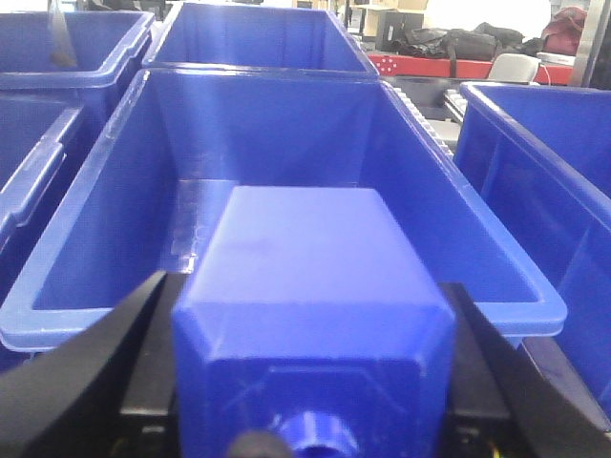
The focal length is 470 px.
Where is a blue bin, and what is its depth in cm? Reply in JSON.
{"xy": [204, 37], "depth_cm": 105.9}
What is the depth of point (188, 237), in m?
0.612
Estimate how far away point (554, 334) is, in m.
0.315
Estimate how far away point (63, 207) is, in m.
0.363
